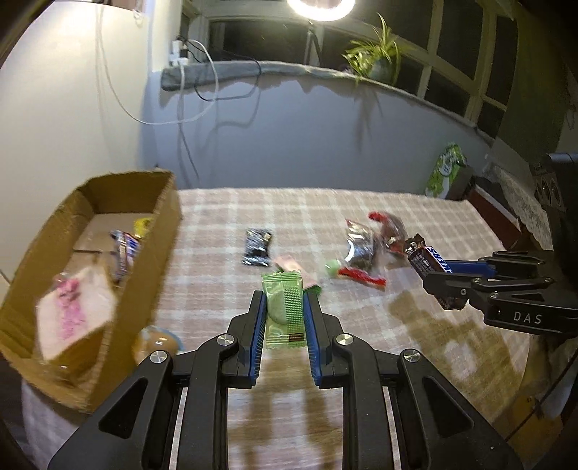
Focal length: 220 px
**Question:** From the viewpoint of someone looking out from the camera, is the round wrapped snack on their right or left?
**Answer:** Left

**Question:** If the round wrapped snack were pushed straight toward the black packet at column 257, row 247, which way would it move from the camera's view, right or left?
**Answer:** Right

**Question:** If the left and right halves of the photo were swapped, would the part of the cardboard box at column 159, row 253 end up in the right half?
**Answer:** Yes

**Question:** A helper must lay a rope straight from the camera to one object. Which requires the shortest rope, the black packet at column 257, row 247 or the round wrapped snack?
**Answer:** The round wrapped snack

